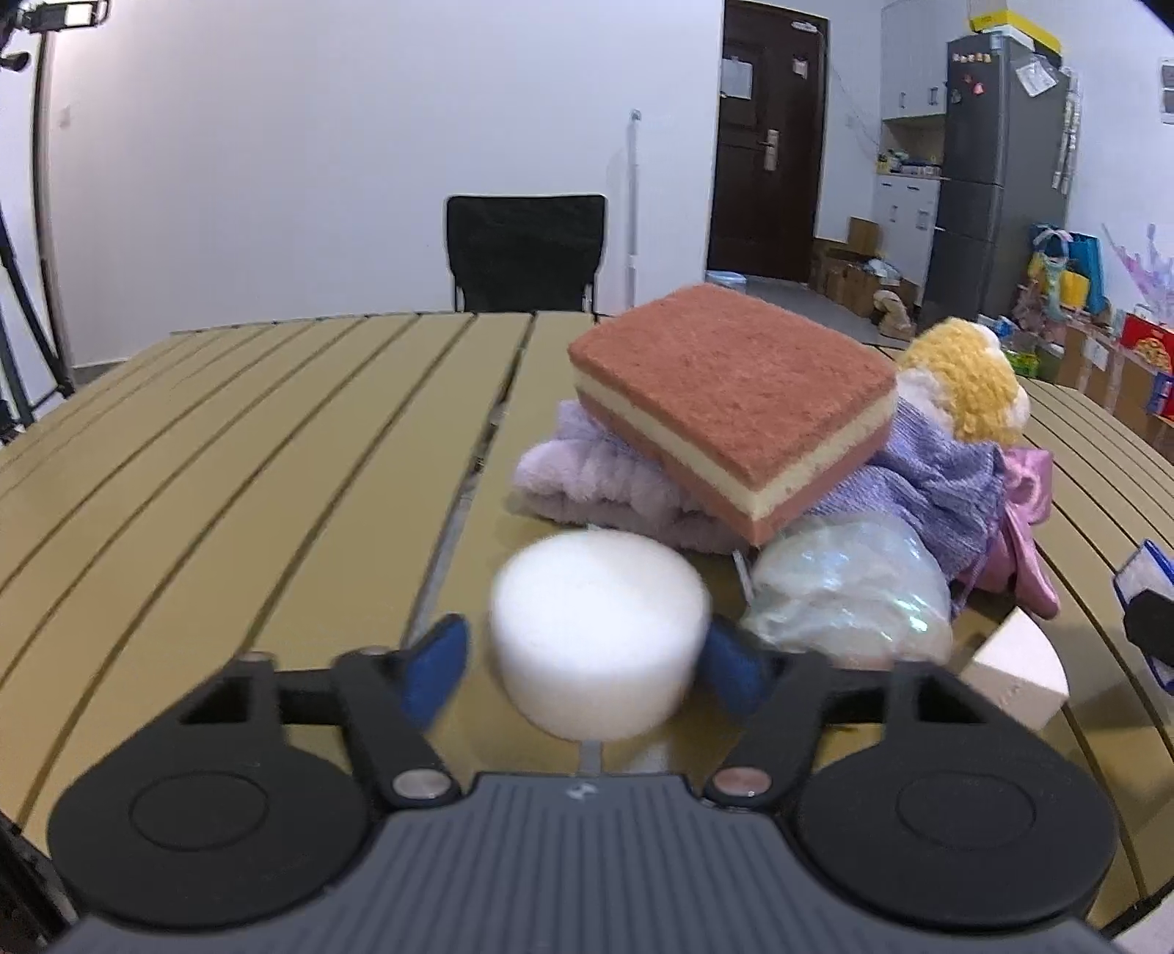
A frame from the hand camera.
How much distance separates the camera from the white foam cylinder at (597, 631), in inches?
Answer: 5 inches or so.
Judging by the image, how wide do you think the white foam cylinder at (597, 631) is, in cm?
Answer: I'd put it at 5 centimeters.
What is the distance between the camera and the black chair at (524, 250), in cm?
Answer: Roughly 113 centimeters.
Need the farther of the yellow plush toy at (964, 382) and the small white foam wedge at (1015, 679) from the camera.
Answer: The yellow plush toy is further away.
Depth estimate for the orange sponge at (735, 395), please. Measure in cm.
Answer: Estimated at 15 centimeters.
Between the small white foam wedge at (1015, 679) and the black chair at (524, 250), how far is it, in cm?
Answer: Best guess: 120 centimeters.
